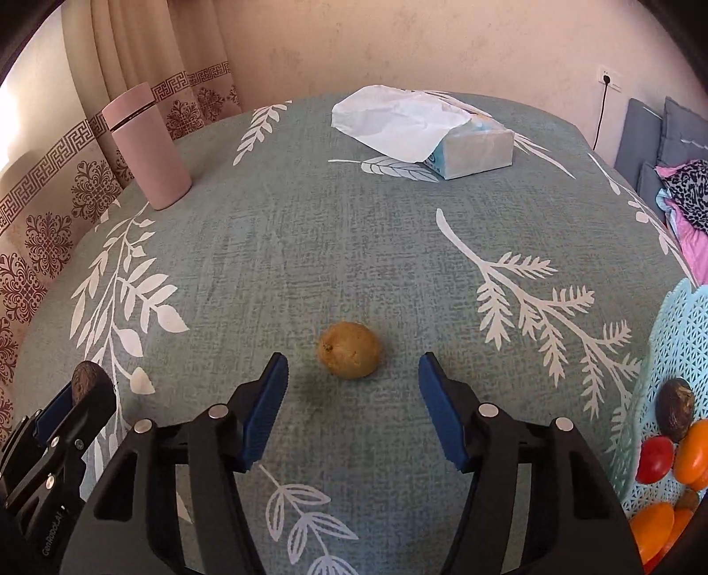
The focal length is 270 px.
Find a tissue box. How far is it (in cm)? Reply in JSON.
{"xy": [480, 144], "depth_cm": 19.2}
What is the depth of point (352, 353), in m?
0.113
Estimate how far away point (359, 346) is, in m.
0.114
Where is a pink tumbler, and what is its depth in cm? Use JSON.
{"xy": [136, 148], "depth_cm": 20.2}
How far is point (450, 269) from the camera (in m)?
0.158
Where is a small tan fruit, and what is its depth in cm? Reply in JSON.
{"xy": [350, 350], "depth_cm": 11.3}
